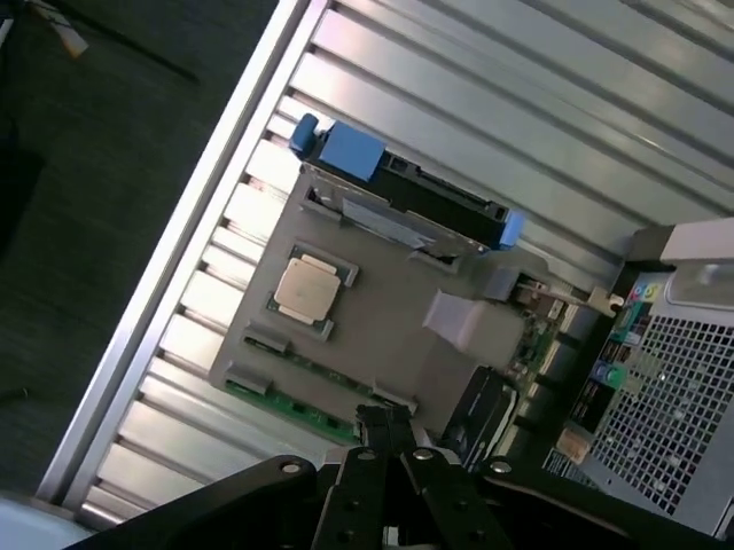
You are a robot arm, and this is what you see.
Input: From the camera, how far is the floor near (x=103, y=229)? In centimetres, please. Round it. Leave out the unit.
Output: 120
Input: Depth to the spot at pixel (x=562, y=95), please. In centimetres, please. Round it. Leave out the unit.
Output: 38
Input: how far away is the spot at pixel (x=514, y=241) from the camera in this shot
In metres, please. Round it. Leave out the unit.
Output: 0.21
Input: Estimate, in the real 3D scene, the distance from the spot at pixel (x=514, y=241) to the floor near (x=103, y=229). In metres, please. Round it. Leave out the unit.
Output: 1.26
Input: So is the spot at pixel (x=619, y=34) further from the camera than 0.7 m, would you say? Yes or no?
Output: no
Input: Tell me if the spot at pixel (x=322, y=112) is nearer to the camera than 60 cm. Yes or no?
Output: yes
